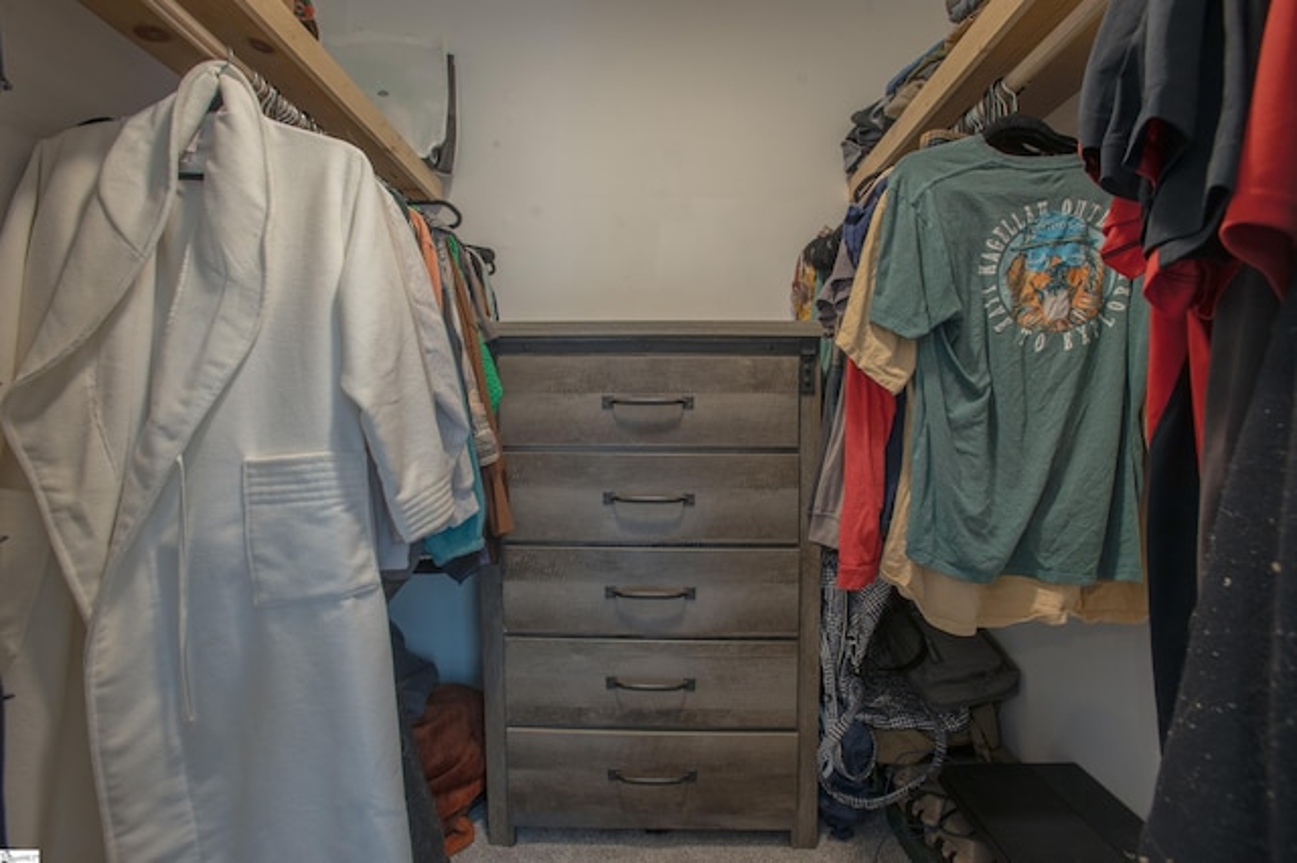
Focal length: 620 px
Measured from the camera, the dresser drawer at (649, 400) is 1.4 m away.
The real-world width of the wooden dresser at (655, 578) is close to 0.8 m.
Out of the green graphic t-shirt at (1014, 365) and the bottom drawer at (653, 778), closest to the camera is the green graphic t-shirt.
